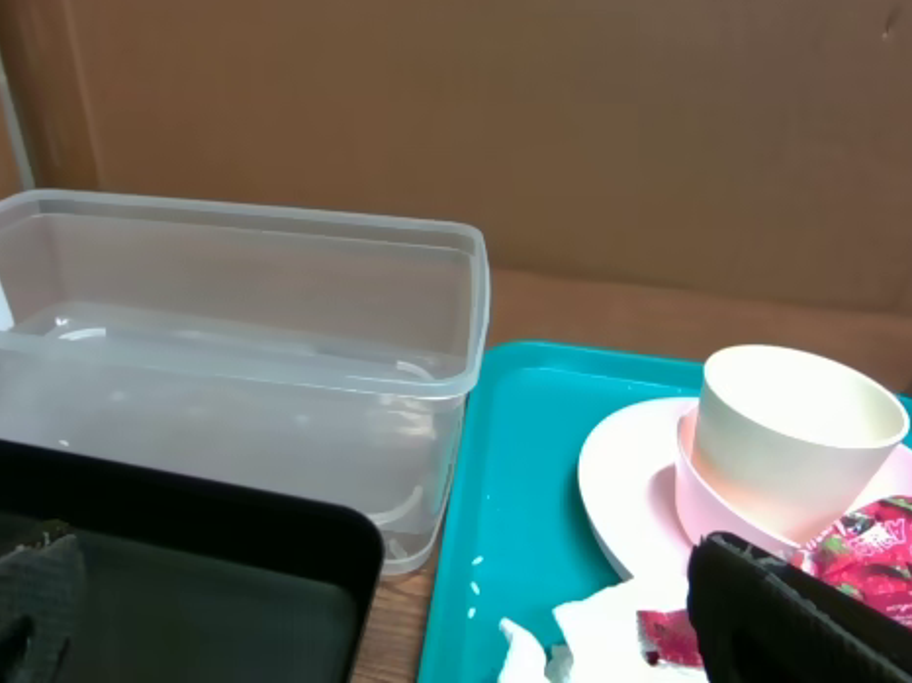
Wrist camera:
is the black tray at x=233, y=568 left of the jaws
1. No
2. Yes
2.
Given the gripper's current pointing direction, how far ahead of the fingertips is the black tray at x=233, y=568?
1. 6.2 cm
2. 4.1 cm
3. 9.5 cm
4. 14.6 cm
4.
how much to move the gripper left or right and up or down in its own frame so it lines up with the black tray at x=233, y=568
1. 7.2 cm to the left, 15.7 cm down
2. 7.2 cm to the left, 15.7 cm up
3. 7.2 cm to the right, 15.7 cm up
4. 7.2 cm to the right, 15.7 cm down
1.
